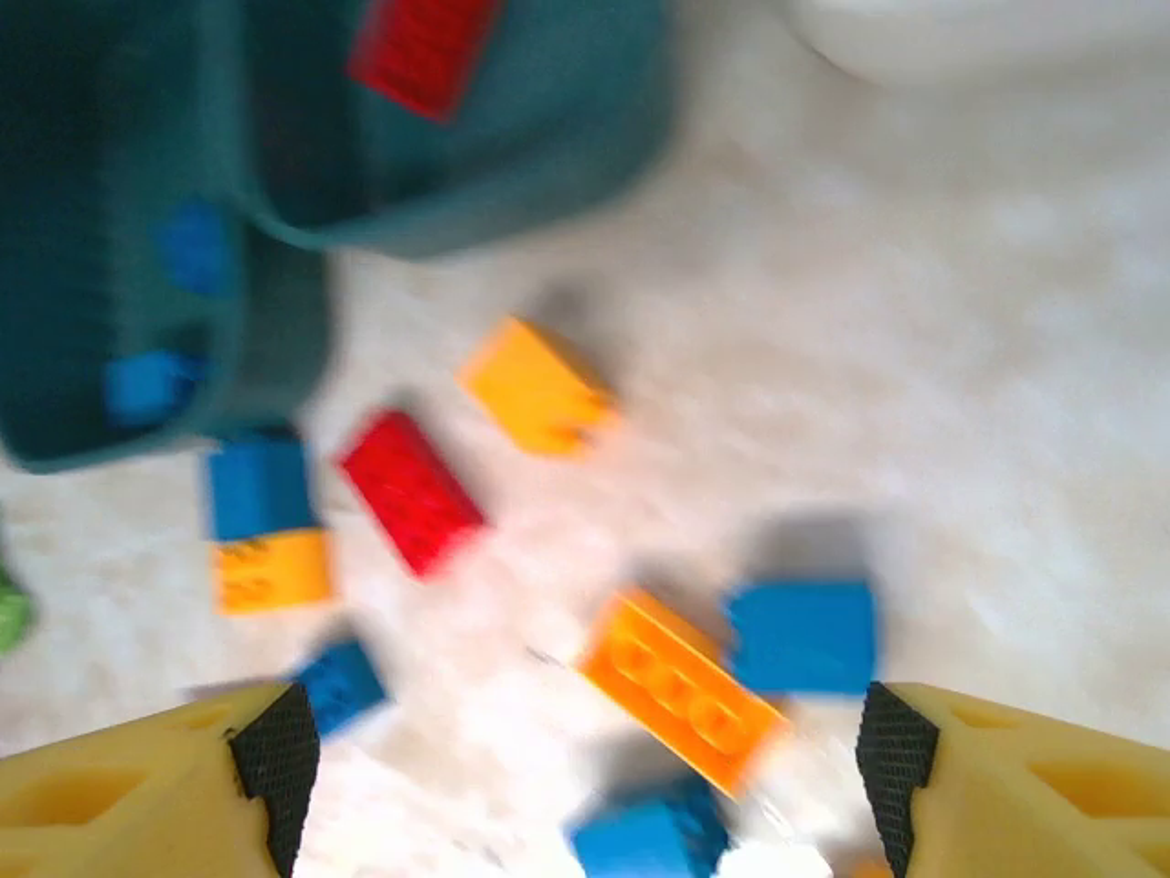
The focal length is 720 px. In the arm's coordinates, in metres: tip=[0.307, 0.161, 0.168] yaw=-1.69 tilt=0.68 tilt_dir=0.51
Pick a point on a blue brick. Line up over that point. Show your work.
Blue brick: at (807, 635)
Going straight down, the gripper lands at: (774, 599)
Offset right in the picture ≈ 0.009 m
Offset up in the picture ≈ -0.009 m
Picture right, in the arm's axes = (cos(yaw), sin(yaw)) = (cos(-1.69), sin(-1.69)) = (-0.119, -0.993)
Picture up, in the arm's axes = (-sin(yaw), cos(yaw)) = (0.993, -0.119)
Move = offset right × picture right + offset up × picture up = 0.009 × (-0.119, -0.993) + (-0.009) × (0.993, -0.119) = (-0.010, -0.008) m
Target = tip + move = (0.307, 0.161) + (-0.010, -0.008) = (0.297, 0.153) m
Length of the move = √((-0.010)² + (-0.008)²) = 0.013 m
Lined up already (within 0.02 m)? 0.013 < 0.02, so yes
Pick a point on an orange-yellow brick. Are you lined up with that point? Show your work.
Orange-yellow brick: at (275, 571)
Going straight down, the gripper lands at: (774, 599)
Offset right in the picture ≈ -0.209 m
Offset up in the picture ≈ 0.000 m
Picture right, in the arm's axes = (cos(yaw), sin(yaw)) = (cos(-1.69), sin(-1.69)) = (-0.119, -0.993)
Picture up, in the arm's axes = (-sin(yaw), cos(yaw)) = (0.993, -0.119)
Move = offset right × picture right + offset up × picture up = -0.209 × (-0.119, -0.993) + 0.000 × (0.993, -0.119) = (0.025, 0.208) m
Target = tip + move = (0.307, 0.161) + (0.025, 0.208) = (0.332, 0.369) m
Length of the move = √(0.025² + 0.208²) = 0.209 m
Lined up (within 0.02 m)? 0.209 ≥ 0.02, so no
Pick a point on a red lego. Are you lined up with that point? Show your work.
Red lego: at (395, 467)
Going straight down, the gripper lands at: (774, 599)
Offset right in the picture ≈ -0.146 m
Offset up in the picture ≈ 0.043 m
Picture right, in the arm's axes = (cos(yaw), sin(yaw)) = (cos(-1.69), sin(-1.69)) = (-0.119, -0.993)
Picture up, in the arm's axes = (-sin(yaw), cos(yaw)) = (0.993, -0.119)
Move = offset right × picture right + offset up × picture up = -0.146 × (-0.119, -0.993) + 0.043 × (0.993, -0.119) = (0.060, 0.140) m
Target = tip + move = (0.307, 0.161) + (0.060, 0.140) = (0.367, 0.301) m
Length of the move = √(0.060² + 0.140²) = 0.152 m
Lined up (within 0.02 m)? 0.152 ≥ 0.02, so no
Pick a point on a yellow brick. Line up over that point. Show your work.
Yellow brick: at (531, 383)
Going straight down, the gripper lands at: (774, 599)
Offset right in the picture ≈ -0.079 m
Offset up in the picture ≈ 0.069 m
Picture right, in the arm's axes = (cos(yaw), sin(yaw)) = (cos(-1.69), sin(-1.69)) = (-0.119, -0.993)
Picture up, in the arm's axes = (-sin(yaw), cos(yaw)) = (0.993, -0.119)
Move = offset right × picture right + offset up × picture up = -0.079 × (-0.119, -0.993) + 0.069 × (0.993, -0.119) = (0.078, 0.070) m
Target = tip + move = (0.307, 0.161) + (0.078, 0.070) = (0.385, 0.231) m
Length of the move = √(0.078² + 0.070²) = 0.105 m
Lined up already (within 0.02 m)? 0.105 ≥ 0.02, so no
